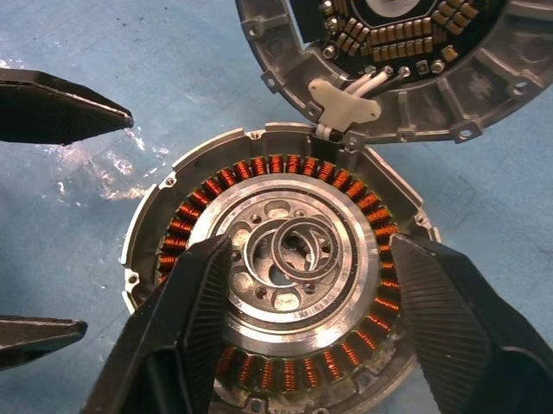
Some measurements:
Relative to the camera, the spot at pixel 363,300 sits at a depth of 105 mm.
Relative to the camera, the spot at pixel 263,383 sits at a depth of 99 mm.
Relative to the camera, the spot at pixel 246,80 sits at a depth of 186 mm.
Relative to the camera, the spot at pixel 212,20 sits at a depth of 209 mm.
Relative to the camera, the spot at pixel 35,240 sits at a depth of 143 mm.
